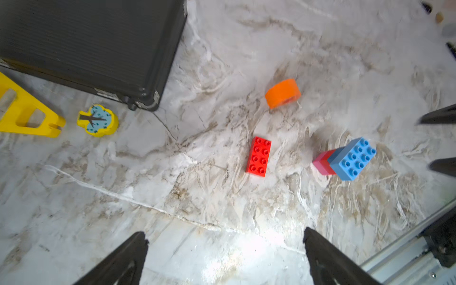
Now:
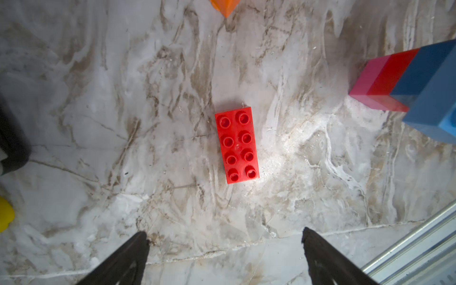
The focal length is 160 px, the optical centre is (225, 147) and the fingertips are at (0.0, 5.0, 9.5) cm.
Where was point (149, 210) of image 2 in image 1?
[191, 171]
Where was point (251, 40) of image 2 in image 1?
[277, 120]
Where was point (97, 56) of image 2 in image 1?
[216, 94]
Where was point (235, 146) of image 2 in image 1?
[259, 154]
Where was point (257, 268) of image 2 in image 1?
[236, 259]
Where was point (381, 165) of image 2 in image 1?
[325, 210]
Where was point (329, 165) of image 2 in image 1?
[299, 195]
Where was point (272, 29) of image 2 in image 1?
[285, 121]
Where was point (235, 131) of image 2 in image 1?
[261, 147]
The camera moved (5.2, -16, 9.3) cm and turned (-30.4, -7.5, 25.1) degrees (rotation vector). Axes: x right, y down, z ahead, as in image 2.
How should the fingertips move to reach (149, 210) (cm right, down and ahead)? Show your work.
Same point in image 1: (191, 171)
Lens distortion: small
With the camera's turn undone = (191, 171) rotated by (30.4, 7.5, -25.1) degrees = (206, 94)
Shift in y = 94 - 210 = -116 px
Pixels from centre = 94 - 147 = -53 px
Depth = (focal length * move down - pixels from centre * move ahead) / shift = (160 * (-16) - (-53) * 9.3) / (-116) = (-2560 - (-492.9)) / (-116) = -2067.1 / (-116) = 17.8 cm
Right of the camera ~ -8.5 cm
Down from the camera ~ 6.5 cm
Offset = (right, down, depth) - fingertips = (-8.5, 6.5, 17.8) - (0.0, 5.0, 9.5) = (-8.5, 1.5, 8.3) cm
Would closing now pinch that exact spot? no
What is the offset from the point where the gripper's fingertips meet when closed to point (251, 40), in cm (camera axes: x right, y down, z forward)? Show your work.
Same point in image 1: (277, 120)
Lens distortion: small
With the camera's turn undone = (277, 120) rotated by (30.4, 7.5, -25.1) degrees = (277, -27)
Shift in y = -27 - 40 = -67 px
Pixels from centre = -27 - 147 = -174 px
Depth = (focal length * move down - pixels from centre * move ahead) / shift = (160 * (-16) - (-174) * 9.3) / (-67) = (-2560 - (-1618.2)) / (-67) = -941.8 / (-67) = 14.1 cm
Right of the camera ~ 2.3 cm
Down from the camera ~ -8.9 cm
Offset = (right, down, depth) - fingertips = (2.3, -8.9, 14.1) - (0.0, 5.0, 9.5) = (2.3, -13.9, 4.6) cm
Would closing now pinch that exact spot? no
